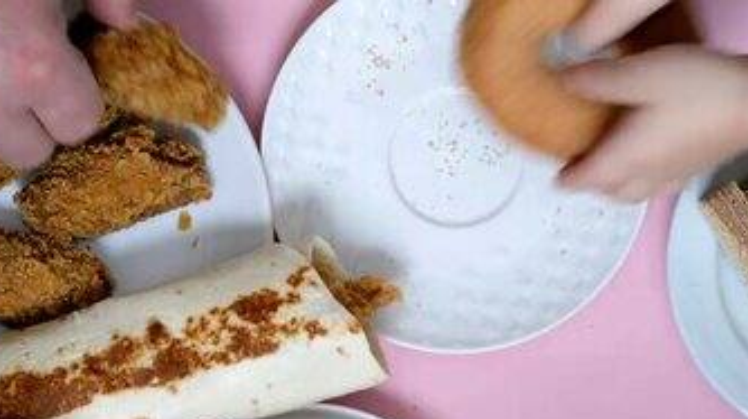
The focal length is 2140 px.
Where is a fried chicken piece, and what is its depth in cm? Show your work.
Location: (113, 182)
Opposite edges: (19, 207), (202, 160)
Span in pixels = sqrt((202 - 19)**2 + (207 - 160)**2) = 189 px
True span ~ 8.2 cm
Distance = focal length * true span / span in pixels = 2140 * 8.2 / 189 = 92.8 cm
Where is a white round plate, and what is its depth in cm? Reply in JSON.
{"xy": [119, 252], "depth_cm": 95.8}
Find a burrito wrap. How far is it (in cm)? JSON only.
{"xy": [97, 373], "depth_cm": 92.3}
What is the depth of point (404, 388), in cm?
98.4
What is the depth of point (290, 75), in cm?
96.0
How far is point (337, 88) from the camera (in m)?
0.969
